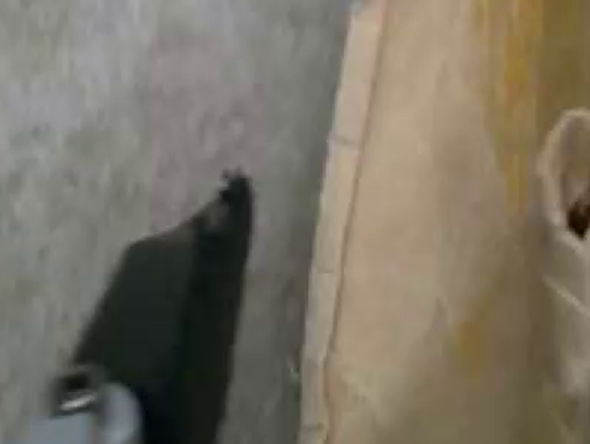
### What is the distance between the camera and the spot at column 484, row 125? Give it in centimeters. Reply in plain English.
It's 12.4 centimetres away.

### Please tell me the depth of the spot at column 39, row 293 as seen from the camera. Give it in centimeters. Reply in plain English.
That's 13.9 centimetres.

### Give me the depth of the spot at column 301, row 8. Give it in centimeters. Reply in plain English.
16.3 centimetres or so.

### Determine whether the spot at column 254, row 8 or the spot at column 360, row 233 is closer to the camera. Reply in plain English.
The spot at column 360, row 233 is nearer.

